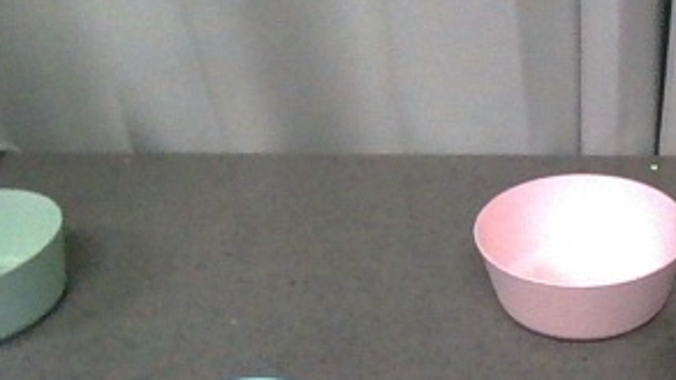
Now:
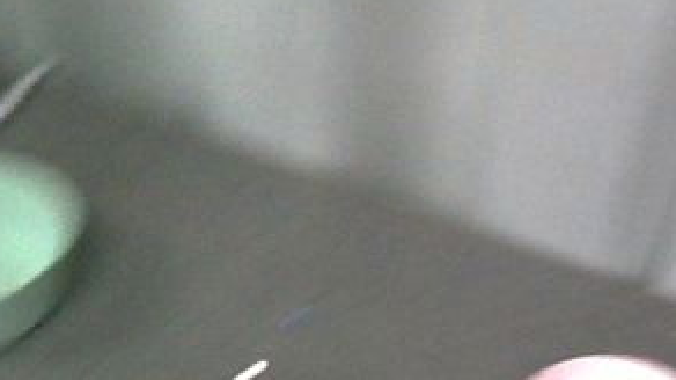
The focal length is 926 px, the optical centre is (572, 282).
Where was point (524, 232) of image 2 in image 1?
[457, 143]
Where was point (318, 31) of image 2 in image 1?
[226, 19]
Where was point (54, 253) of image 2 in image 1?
[53, 236]
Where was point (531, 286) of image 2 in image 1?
[475, 177]
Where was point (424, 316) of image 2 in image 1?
[388, 218]
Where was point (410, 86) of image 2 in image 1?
[319, 43]
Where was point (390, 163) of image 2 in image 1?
[324, 124]
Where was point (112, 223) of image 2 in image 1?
[97, 228]
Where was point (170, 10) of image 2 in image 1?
[96, 49]
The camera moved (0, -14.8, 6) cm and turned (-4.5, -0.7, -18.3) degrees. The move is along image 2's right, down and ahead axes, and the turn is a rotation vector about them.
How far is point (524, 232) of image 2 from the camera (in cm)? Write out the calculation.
Same point in image 1: (457, 143)
Lens distortion: small
Without the rotation = (457, 143) rotated by (4.5, 0.7, 18.3) degrees = (528, 41)
Parallax in y = 41 - 232 = -191 px
Pixels from centre = 41 - 282 = -241 px
Depth = (focal length × move down - pixels from centre × move ahead) / parallax = (926 × (-14.8) - (-241) × 6) / (-191) = (-13704.8 - (-1446)) / (-191) = -12258.8 / (-191) = 64.2 cm
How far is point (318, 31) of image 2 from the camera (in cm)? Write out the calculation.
Same point in image 1: (226, 19)
Lens distortion: small
Without the rotation = (226, 19) rotated by (4.5, 0.7, 18.3) degrees = (343, -157)
Parallax in y = -157 - 31 = -188 px
Pixels from centre = -157 - 282 = -439 px
Depth = (focal length × move down - pixels from centre × move ahead) / parallax = (926 × (-14.8) - (-439) × 6) / (-188) = (-13704.8 - (-2634)) / (-188) = -11070.8 / (-188) = 58.9 cm
